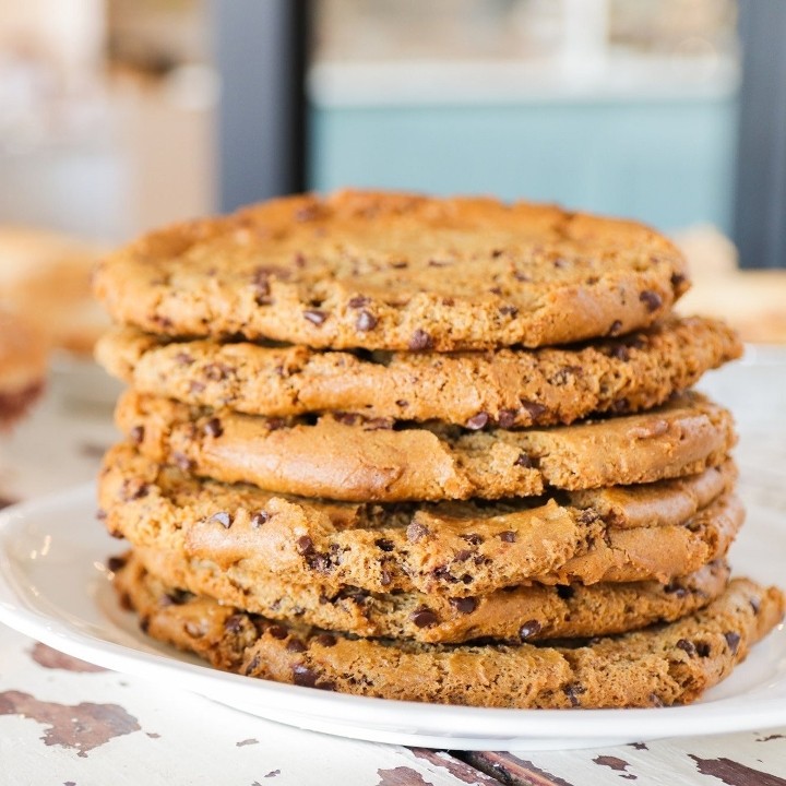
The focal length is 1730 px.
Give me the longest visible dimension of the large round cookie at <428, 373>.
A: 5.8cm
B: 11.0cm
B: 11.0cm

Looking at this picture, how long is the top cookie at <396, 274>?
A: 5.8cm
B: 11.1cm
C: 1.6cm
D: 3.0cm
B: 11.1cm

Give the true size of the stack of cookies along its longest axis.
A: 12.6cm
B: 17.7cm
A: 12.6cm

